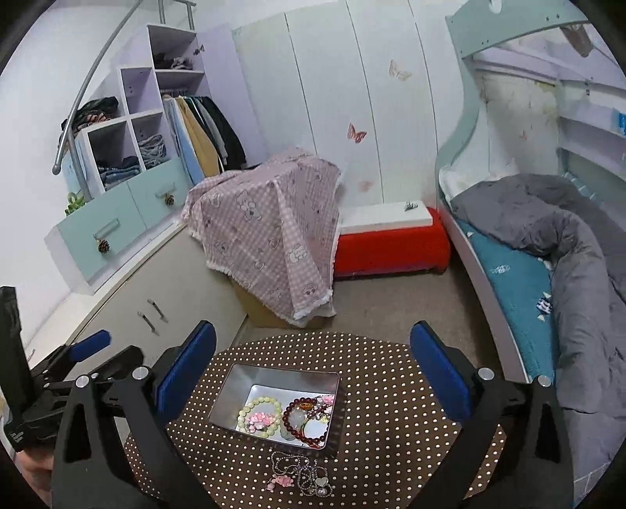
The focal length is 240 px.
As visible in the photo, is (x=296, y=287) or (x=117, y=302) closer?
(x=117, y=302)

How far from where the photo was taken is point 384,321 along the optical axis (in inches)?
48.27

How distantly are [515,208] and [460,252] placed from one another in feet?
1.273

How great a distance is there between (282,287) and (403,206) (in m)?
0.910

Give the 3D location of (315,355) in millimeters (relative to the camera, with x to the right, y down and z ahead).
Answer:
(5, 152, 346)

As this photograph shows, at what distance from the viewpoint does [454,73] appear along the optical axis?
37.76 inches

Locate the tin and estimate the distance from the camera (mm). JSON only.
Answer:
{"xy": [274, 407], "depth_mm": 278}

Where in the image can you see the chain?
[299, 472]

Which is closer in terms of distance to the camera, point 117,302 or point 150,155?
point 117,302

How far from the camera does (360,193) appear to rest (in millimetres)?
1562

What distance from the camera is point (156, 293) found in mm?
784

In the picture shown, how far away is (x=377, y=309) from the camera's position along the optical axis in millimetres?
1308

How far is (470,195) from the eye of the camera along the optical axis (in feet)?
3.531

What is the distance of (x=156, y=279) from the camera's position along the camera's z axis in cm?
79.5

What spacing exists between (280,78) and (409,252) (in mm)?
1339

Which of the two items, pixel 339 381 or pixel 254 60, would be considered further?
pixel 254 60

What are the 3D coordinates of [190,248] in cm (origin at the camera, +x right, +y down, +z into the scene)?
(-54.7, -3.1, 99.1)

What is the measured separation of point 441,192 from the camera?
1.326 m

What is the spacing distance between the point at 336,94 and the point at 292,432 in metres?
1.555
